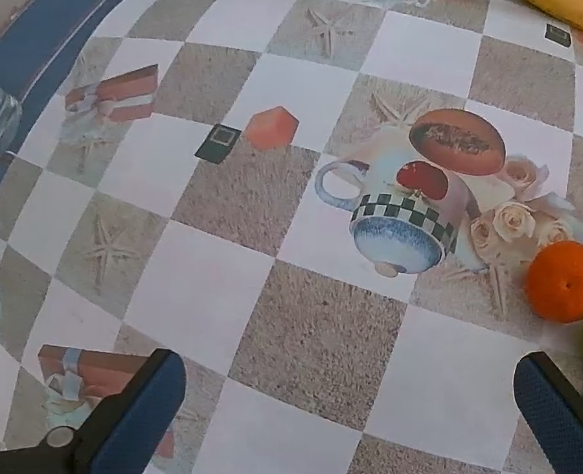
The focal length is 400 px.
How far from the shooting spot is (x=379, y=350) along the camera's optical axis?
16.8 centimetres

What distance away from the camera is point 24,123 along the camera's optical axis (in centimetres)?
28.3

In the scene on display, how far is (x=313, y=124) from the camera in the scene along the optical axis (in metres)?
0.216

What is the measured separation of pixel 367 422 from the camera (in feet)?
0.516

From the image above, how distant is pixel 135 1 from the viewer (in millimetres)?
300

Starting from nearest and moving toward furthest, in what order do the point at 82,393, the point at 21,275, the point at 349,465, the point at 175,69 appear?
the point at 349,465 → the point at 82,393 → the point at 21,275 → the point at 175,69

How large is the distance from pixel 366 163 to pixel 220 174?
0.080 meters

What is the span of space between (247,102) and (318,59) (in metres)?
0.052

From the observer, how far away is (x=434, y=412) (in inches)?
6.01

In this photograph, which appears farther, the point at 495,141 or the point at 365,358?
the point at 495,141

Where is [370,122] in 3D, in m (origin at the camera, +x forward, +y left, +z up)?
(0.210, -0.043, 0.063)

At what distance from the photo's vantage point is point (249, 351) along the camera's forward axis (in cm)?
17.9

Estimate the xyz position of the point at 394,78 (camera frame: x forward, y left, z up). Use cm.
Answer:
(21.7, -5.9, 9.4)

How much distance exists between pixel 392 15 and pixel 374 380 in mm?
229

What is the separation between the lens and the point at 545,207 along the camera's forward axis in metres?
0.173

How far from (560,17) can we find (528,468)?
0.965 feet

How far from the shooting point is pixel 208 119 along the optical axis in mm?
233

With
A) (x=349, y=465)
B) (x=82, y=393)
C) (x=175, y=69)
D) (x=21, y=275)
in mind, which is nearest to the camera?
(x=349, y=465)

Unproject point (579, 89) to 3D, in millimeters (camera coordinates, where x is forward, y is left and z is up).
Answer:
(189, -177, 95)

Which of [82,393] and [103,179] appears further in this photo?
[103,179]

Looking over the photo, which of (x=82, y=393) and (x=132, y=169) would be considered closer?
(x=82, y=393)

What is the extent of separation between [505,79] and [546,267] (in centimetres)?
12.6

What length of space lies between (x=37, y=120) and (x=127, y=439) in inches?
12.02
